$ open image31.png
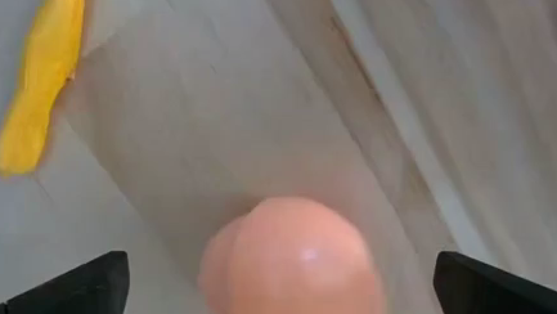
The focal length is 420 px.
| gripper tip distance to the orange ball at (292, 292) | 0.5 cm |
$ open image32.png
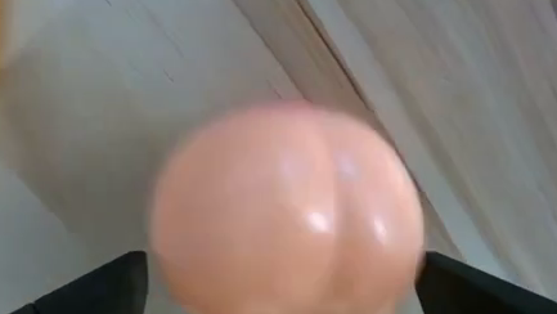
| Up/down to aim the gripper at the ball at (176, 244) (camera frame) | up |
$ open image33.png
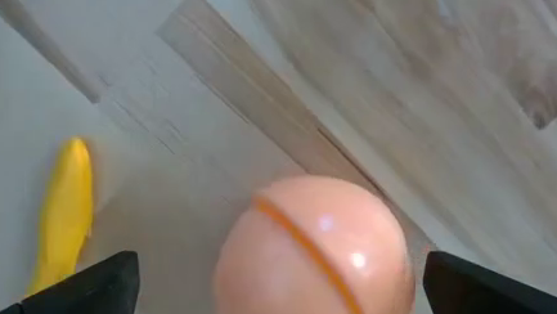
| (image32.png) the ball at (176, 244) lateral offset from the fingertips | 2.7 cm left |
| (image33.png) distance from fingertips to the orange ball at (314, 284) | 1.7 cm |
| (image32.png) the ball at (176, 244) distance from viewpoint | 9.2 cm |
